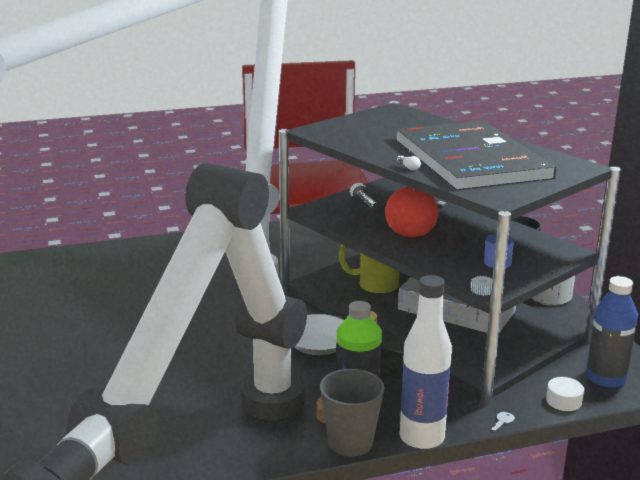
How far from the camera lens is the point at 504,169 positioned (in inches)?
49.75

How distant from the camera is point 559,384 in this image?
50.60 inches

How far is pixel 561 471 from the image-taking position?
2569mm

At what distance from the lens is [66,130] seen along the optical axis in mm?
5334

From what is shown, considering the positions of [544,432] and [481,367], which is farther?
[481,367]

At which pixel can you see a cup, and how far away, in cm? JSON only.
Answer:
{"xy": [351, 419], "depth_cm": 114.2}

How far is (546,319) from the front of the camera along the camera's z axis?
58.13 inches

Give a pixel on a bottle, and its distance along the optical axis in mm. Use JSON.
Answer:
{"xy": [426, 370], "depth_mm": 1143}

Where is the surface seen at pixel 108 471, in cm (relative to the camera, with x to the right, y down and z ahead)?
(-26.6, 29.1, 114.7)

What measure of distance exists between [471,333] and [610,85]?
533.8 centimetres

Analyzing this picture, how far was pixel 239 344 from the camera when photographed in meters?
1.426

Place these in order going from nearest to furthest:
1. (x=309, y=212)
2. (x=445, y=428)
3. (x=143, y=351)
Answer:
1. (x=143, y=351)
2. (x=445, y=428)
3. (x=309, y=212)

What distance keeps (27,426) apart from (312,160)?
3.742 metres

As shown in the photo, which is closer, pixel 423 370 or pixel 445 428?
pixel 423 370

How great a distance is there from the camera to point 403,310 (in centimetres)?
149.8

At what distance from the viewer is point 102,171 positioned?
15.488 feet

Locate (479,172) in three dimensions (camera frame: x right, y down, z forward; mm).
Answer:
(219, -93, 1252)

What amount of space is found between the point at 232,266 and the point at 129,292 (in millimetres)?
507

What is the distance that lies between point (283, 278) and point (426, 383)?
482 millimetres
